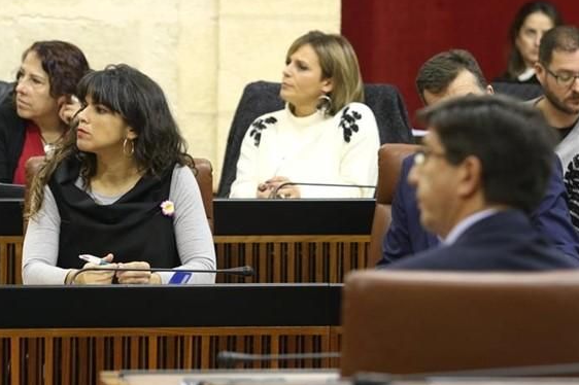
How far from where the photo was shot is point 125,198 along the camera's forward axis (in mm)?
9000

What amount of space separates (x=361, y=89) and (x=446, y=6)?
14.6 ft

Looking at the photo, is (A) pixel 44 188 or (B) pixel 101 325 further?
(A) pixel 44 188

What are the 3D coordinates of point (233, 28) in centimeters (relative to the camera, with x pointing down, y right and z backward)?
(-70, -24, -1457)

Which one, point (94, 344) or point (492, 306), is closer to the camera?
point (492, 306)

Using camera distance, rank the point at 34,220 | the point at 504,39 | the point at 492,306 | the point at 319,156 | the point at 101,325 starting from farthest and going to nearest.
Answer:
the point at 504,39 → the point at 319,156 → the point at 34,220 → the point at 101,325 → the point at 492,306

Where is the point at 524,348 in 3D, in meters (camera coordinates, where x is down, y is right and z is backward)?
(0.24, 0.36, -5.22)

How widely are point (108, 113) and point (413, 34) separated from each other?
289 inches

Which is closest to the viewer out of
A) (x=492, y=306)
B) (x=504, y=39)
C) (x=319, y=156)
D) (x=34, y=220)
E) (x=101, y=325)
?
(x=492, y=306)

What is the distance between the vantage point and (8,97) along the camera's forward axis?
39.8 feet

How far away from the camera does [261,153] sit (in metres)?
12.1

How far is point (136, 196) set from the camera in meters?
9.00

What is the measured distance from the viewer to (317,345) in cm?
761

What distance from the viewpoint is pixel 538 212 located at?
8359 millimetres

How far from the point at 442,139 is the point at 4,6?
30.2 ft

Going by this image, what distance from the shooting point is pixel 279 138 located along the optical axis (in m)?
12.1

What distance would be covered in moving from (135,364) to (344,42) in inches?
196

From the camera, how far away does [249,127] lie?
490 inches

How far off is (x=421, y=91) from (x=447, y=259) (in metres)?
5.08

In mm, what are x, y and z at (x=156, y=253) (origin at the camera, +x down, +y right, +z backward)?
(162, -353, -9000)

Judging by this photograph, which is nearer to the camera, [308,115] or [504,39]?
[308,115]

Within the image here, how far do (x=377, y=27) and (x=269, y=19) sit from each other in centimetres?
154

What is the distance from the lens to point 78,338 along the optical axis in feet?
24.4
